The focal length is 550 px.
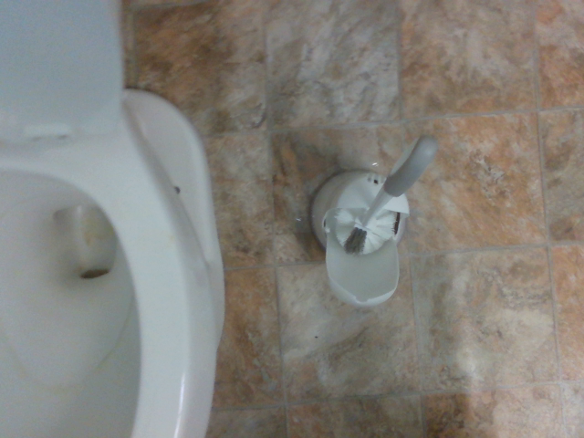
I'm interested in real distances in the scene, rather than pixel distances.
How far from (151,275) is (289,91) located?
47.2 centimetres

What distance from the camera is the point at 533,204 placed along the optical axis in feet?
2.62

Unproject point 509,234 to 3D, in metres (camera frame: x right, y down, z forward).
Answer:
(0.313, 0.022, 0.797)

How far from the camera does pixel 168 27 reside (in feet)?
2.64

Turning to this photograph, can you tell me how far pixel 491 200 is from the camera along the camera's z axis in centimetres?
79.8

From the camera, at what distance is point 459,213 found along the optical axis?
2.618 feet

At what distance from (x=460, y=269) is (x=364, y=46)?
1.153 ft

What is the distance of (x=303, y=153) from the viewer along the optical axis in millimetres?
804

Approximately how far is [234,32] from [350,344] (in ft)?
1.58

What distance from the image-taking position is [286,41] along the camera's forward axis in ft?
2.64

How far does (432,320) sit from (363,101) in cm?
33.1

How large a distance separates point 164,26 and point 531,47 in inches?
20.84

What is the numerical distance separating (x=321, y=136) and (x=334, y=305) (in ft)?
0.81

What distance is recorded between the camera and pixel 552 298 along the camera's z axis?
0.80 m

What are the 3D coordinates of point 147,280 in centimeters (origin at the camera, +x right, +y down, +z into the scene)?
(-10.4, 4.5, 40.2)

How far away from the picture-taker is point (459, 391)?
794 mm

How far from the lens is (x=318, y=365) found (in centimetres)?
79.4

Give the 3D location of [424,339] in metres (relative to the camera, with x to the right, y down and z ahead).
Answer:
(0.192, 0.174, 0.795)
